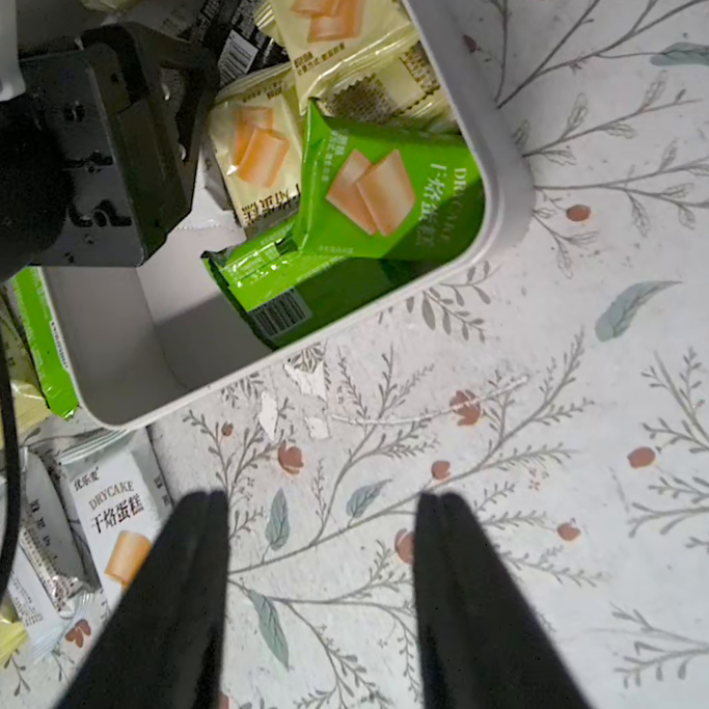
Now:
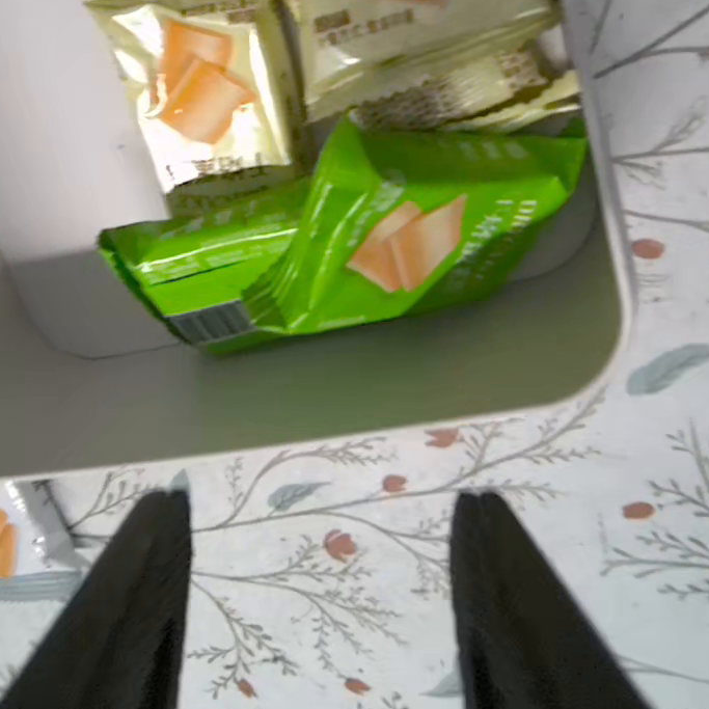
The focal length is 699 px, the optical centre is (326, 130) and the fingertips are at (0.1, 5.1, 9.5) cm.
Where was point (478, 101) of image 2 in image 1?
[405, 101]
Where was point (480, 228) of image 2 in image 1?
[429, 190]
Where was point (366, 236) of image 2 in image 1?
[335, 176]
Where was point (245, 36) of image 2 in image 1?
[279, 105]
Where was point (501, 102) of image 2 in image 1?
[418, 98]
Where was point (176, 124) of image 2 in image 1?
[247, 176]
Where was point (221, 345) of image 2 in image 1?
[286, 336]
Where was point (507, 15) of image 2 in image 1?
[392, 28]
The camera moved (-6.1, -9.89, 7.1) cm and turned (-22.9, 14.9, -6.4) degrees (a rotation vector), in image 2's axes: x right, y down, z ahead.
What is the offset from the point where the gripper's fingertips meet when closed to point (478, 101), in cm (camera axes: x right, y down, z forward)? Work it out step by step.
Same point in image 1: (405, 101)
Lens distortion: small
Without the rotation = (405, 101) rotated by (22.9, -14.9, 6.4) degrees = (239, -202)
Shift in y = -202 - 101 = -303 px
Pixels from centre = -202 - 130 = -332 px
Depth = (focal length * move down - pixels from centre * move ahead) / shift = (699 * (-9.89) - (-332) * 7.1) / (-303) = (-6913.11 - (-2357.2)) / (-303) = -4555.91 / (-303) = 15.0 cm
Right of the camera = (x - centre x) * depth / focal length = (478 - 326) * 15.0 / 699 = 3.3 cm
Down from the camera = (y - centre y) * depth / focal length = (101 - 130) * 15.0 / 699 = -0.6 cm
From the fingertips = (right, down, depth) - fingertips = (3.3, -0.6, 15.0) - (0.1, 5.1, 9.5) = (3.2, -5.7, 5.5) cm
Between the fingers? no
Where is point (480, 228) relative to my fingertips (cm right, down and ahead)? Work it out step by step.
Same point in image 1: (429, 190)
Lens distortion: small
Without the rotation = (429, 190) rotated by (22.9, -14.9, 6.4) degrees = (253, -97)
Shift in y = -97 - 228 = -325 px
Pixels from centre = -97 - 130 = -227 px
Depth = (focal length * move down - pixels from centre * move ahead) / shift = (699 * (-9.89) - (-227) * 7.1) / (-325) = (-6913.11 - (-1611.7)) / (-325) = -5301.41 / (-325) = 16.3 cm
Right of the camera: about 3.6 cm
Down from the camera: about 2.1 cm
From the fingertips = (right, down, depth) - fingertips = (3.6, 2.1, 16.3) - (0.1, 5.1, 9.5) = (3.5, -3.0, 6.8) cm
Between the fingers? no
